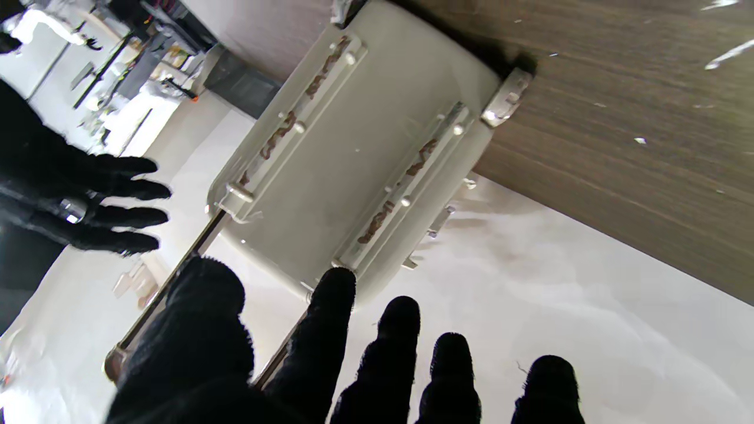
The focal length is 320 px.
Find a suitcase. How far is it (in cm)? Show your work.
Location: (339, 181)
Opposite edges: (274, 277), (443, 35)
Size in the image = √((443 - 274)² + (277 - 35)²) = 295 px
Real size ≈ 24.4 cm
Distance = focal length · real size / size in the image = 320 · 24.4 / 295 = 26.5 cm
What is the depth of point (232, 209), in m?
0.258
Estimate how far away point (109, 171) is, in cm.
30.1
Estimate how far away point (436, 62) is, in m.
0.264
